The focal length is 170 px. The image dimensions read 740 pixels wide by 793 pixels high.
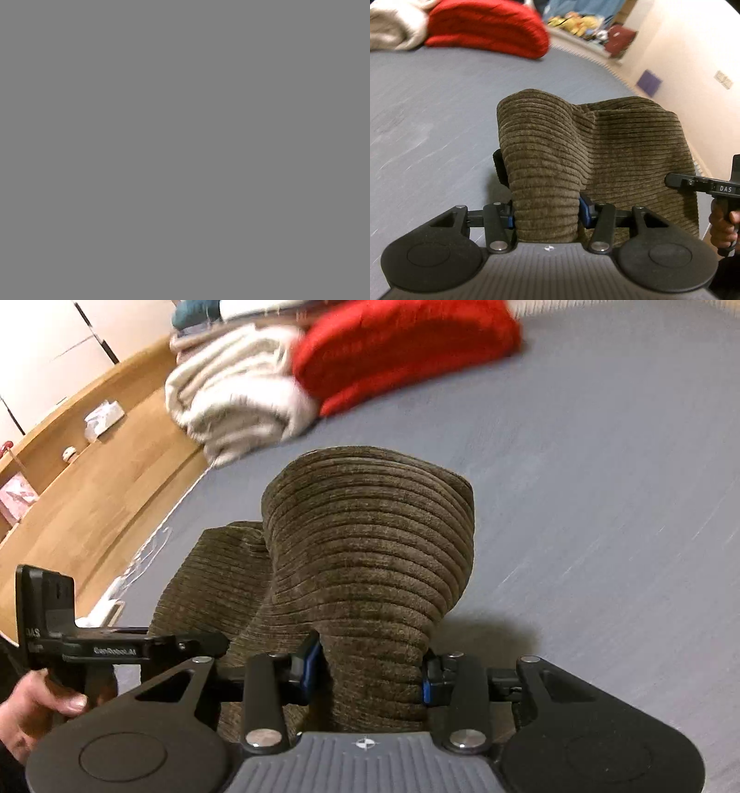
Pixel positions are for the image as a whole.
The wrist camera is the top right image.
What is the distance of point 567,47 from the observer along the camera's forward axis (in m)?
1.220

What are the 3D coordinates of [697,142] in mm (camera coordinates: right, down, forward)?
(1220, -101, 1064)

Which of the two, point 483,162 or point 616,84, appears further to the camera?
point 616,84

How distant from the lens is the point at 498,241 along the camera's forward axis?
0.063 m

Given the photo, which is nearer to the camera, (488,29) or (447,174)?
(447,174)

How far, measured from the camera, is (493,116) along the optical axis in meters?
0.352

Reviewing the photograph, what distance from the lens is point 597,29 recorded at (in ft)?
4.335

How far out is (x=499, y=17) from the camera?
0.481 m

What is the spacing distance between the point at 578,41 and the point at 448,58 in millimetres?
1121

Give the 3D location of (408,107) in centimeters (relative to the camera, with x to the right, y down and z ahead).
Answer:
(-30.1, -9.8, 25.8)

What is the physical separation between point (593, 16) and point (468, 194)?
1.744 m

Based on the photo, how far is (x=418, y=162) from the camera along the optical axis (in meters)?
0.208

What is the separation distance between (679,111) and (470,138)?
1607 mm

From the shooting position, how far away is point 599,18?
1.373 m

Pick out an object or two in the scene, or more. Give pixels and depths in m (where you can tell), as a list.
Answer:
- folded olive-brown corduroy pants (624,143)
- purple box (649,82): 1.286 m
- grey quilted bed cover (428,103): 0.291 m
- folded red knit (485,30): 0.522 m
- cream blanket (390,30)

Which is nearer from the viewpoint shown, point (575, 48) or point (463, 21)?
point (463, 21)

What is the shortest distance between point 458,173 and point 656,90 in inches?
68.40

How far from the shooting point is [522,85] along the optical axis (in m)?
0.507
